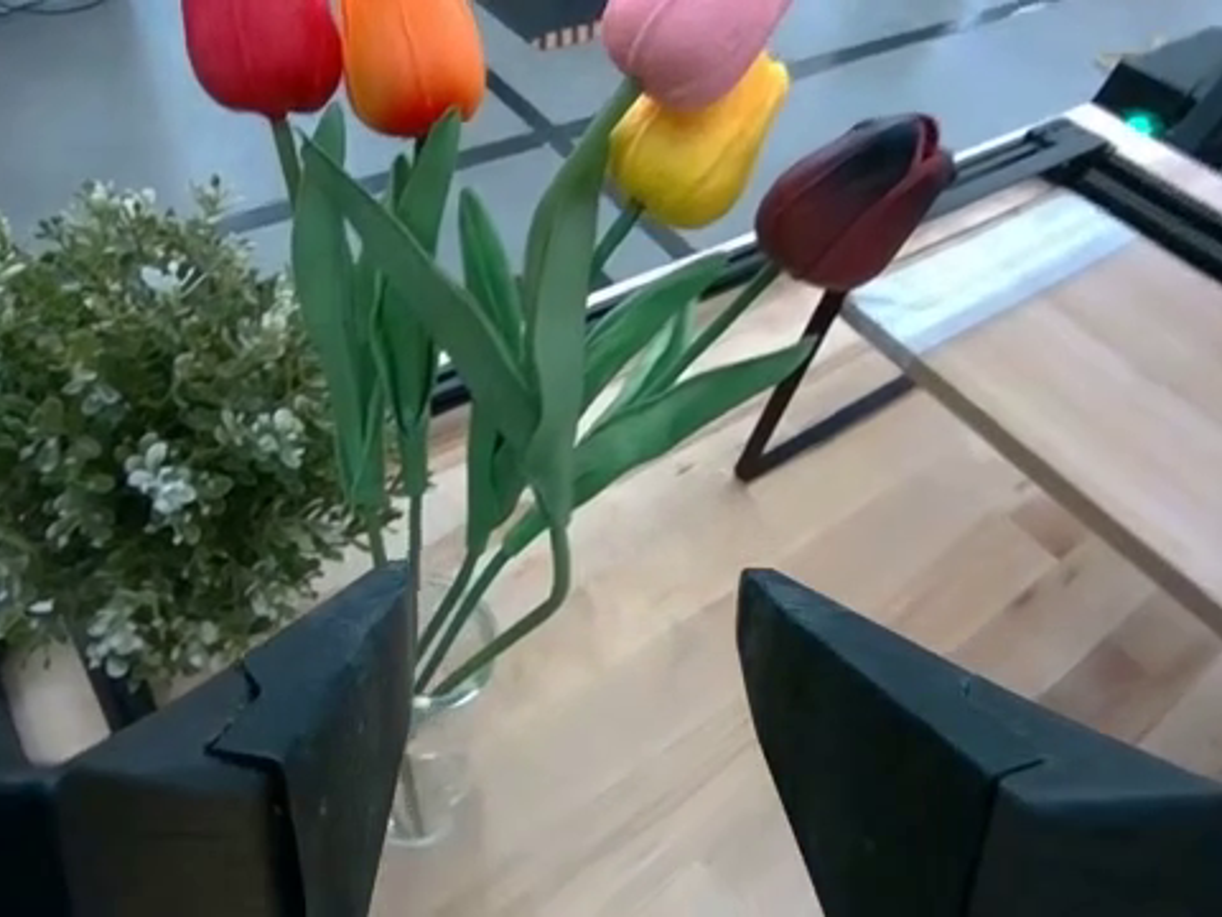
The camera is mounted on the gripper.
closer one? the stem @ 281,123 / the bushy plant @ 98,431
The stem.
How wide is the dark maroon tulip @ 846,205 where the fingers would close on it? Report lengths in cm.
3.0 cm.
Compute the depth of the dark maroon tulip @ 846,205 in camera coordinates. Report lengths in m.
0.188 m.
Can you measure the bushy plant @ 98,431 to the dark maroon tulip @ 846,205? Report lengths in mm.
223 mm.
